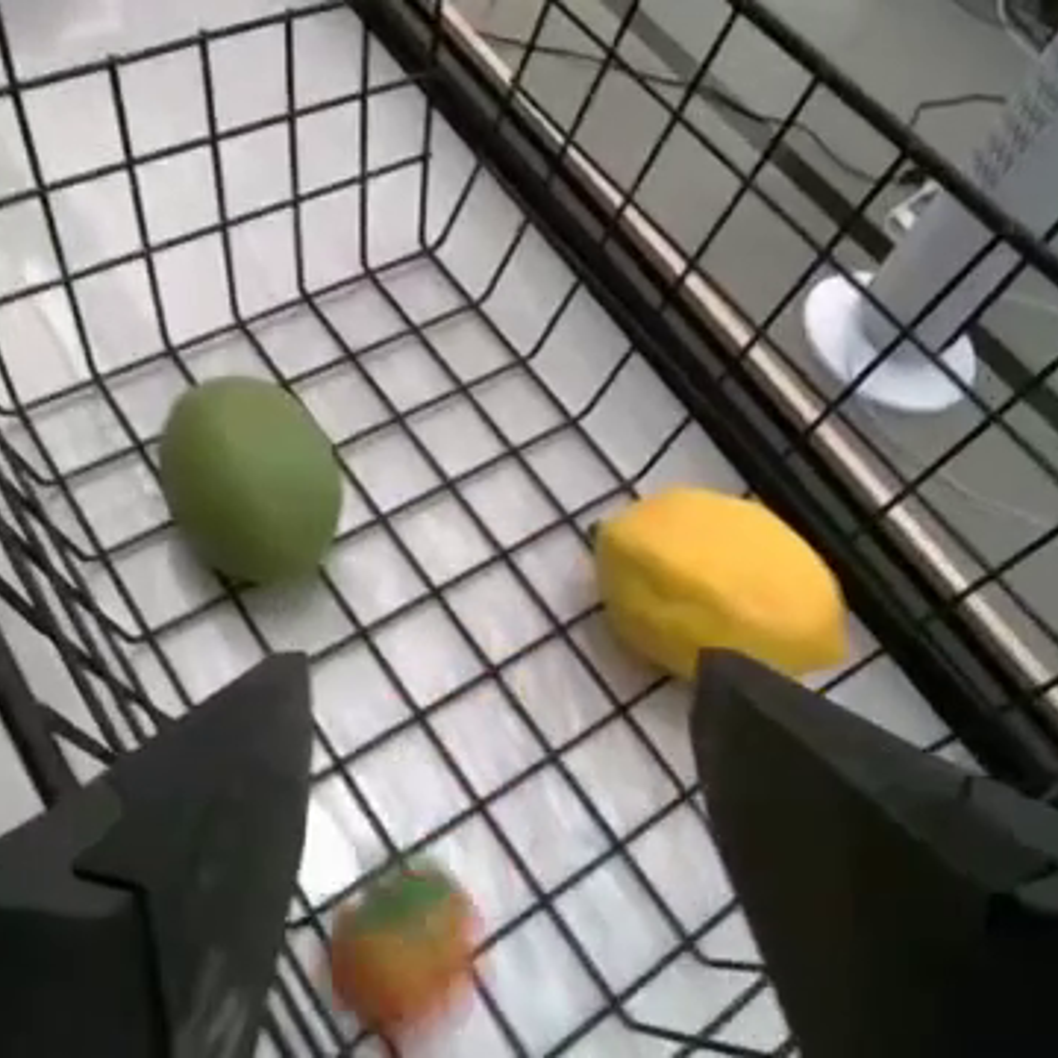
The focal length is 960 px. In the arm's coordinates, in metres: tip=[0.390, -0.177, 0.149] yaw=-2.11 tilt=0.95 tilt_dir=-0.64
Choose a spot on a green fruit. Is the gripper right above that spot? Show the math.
Green fruit: at (248, 465)
Spot straight below the gripper: (385, 926)
Offset right in the picture ≈ -0.041 m
Offset up in the picture ≈ 0.108 m
Picture right, in the arm's axes = (cos(yaw), sin(yaw)) = (cos(-2.11), sin(-2.11)) = (-0.513, -0.858)
Picture up, in the arm's axes = (-sin(yaw), cos(yaw)) = (0.858, -0.513)
Move = offset right * picture right + offset up * picture up = -0.041 * (-0.513, -0.858) + 0.108 * (0.858, -0.513) = (0.114, -0.020) m
New position = tip + move = (0.390, -0.177) + (0.114, -0.020) = (0.504, -0.197) m
Length of the move = sqrt(0.114^2 + (-0.020)^2) = 0.116 m
Lined up (within 0.02 m)? 0.116 >= 0.02, so no
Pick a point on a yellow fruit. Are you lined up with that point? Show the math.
Yellow fruit: at (712, 577)
Spot straight below the gripper: (385, 926)
Offset right in the picture ≈ 0.082 m
Offset up in the picture ≈ 0.085 m
Picture right, in the arm's axes = (cos(yaw), sin(yaw)) = (cos(-2.11), sin(-2.11)) = (-0.513, -0.858)
Picture up, in the arm's axes = (-sin(yaw), cos(yaw)) = (0.858, -0.513)
Move = offset right * picture right + offset up * picture up = 0.082 * (-0.513, -0.858) + 0.085 * (0.858, -0.513) = (0.031, -0.114) m
New position = tip + move = (0.390, -0.177) + (0.031, -0.114) = (0.421, -0.291) m
Length of the move = sqrt(0.031^2 + (-0.114)^2) = 0.118 m
Lined up (within 0.02 m)? 0.118 >= 0.02, so no
